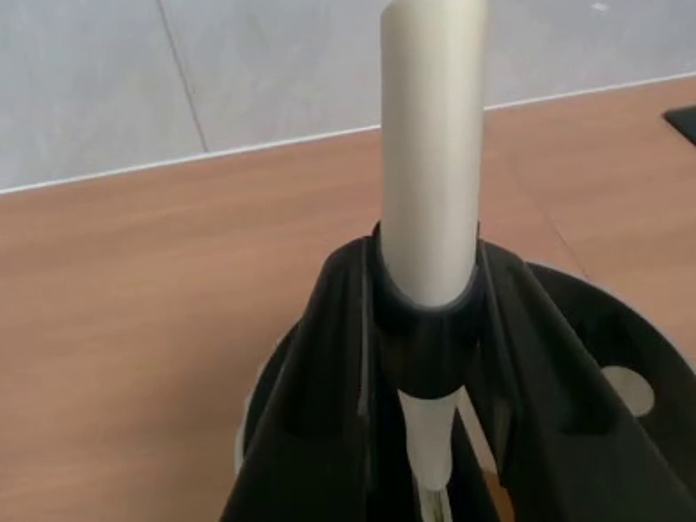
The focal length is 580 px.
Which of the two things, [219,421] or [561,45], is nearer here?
[219,421]

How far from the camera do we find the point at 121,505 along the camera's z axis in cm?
36.1

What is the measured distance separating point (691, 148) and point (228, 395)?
1.800ft

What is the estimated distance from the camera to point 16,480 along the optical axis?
0.38 metres

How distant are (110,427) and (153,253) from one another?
18.0 cm

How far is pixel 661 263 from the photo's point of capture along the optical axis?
490mm

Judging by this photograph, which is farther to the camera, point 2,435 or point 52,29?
point 52,29

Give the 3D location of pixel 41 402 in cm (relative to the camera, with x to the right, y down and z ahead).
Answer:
(-22.0, 10.2, 42.1)

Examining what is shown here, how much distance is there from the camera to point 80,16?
0.56m

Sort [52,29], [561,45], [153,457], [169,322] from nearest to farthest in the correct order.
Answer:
1. [153,457]
2. [169,322]
3. [52,29]
4. [561,45]

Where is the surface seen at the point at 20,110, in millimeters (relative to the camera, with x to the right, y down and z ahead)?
(-329, -150, 604)

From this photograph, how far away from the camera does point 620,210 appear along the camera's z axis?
0.55 metres

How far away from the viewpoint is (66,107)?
0.61m

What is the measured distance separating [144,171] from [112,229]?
0.10 meters

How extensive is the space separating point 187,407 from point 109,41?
373mm

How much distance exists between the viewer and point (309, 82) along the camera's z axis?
2.102 ft

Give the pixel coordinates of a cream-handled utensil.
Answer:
(432,123)

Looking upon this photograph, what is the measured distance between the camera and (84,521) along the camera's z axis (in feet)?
1.16
